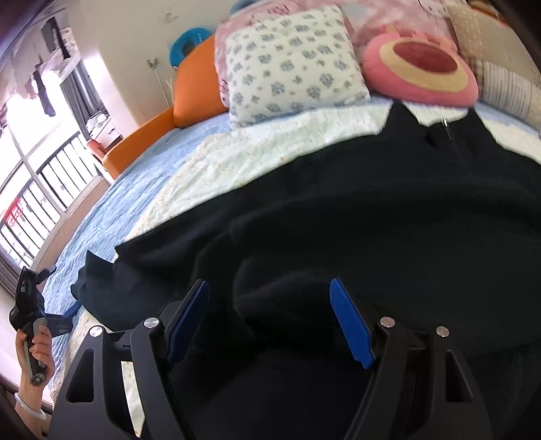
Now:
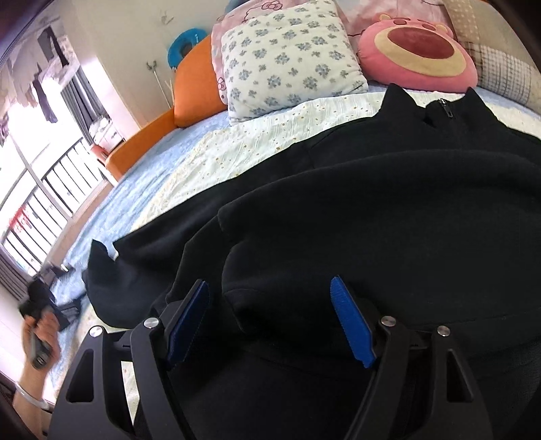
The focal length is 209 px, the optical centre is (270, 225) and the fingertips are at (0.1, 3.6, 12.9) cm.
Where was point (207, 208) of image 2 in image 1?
[214, 218]
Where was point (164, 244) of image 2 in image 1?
[170, 252]
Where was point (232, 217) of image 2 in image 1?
[243, 232]
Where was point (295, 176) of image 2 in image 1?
[301, 193]
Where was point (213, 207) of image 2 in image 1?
[220, 218]
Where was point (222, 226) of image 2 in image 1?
[235, 241]
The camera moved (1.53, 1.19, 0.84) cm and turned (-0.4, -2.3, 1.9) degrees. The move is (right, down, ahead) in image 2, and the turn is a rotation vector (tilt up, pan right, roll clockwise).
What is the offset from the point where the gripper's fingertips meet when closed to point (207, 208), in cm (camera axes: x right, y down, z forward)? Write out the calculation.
Same point in image 1: (214, 218)
Lens distortion: small
Without the rotation = (214, 218) rotated by (0.4, 2.3, -1.9) degrees = (223, 218)
Shift in x = 223 − 207 = 16 px
Pixels from centre = 223 − 270 = -47 px
Depth = (focal length × move right − pixels from centre × move ahead) / shift = (209 × 1.53 − (-47) × 0.84) / 16 = (319.77 − (-39.48)) / 16 = 359.25 / 16 = 22.5 cm
Right of the camera ≈ -7.0 cm
Down from the camera ≈ -1.9 cm
From the fingertips = (right, down, depth) − fingertips = (-7.0, -1.9, 22.5) − (0.1, 3.6, 12.9) = (-7.1, -5.5, 9.6) cm
Between the fingers? no
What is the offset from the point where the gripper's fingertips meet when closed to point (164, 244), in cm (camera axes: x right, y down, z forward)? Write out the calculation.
Same point in image 1: (170, 252)
Lens distortion: too large to triangulate
Depth ≈ 21.4 cm
Right of the camera ≈ -12.0 cm
Down from the camera ≈ 2.2 cm
From the fingertips = (right, down, depth) − fingertips = (-12.0, 2.2, 21.4) − (0.1, 3.6, 12.9) = (-12.1, -1.4, 8.5) cm
Between the fingers? no
